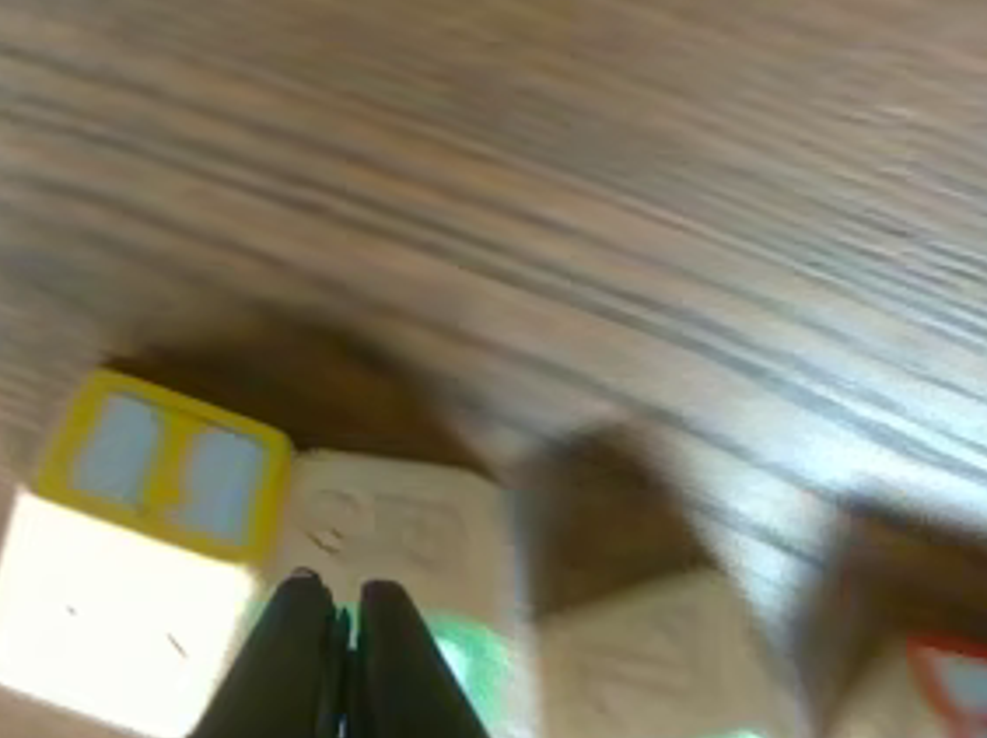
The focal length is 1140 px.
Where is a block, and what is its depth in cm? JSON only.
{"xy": [141, 533], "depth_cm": 13.2}
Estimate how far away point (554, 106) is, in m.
0.138
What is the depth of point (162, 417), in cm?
15.1
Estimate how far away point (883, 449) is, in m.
0.151
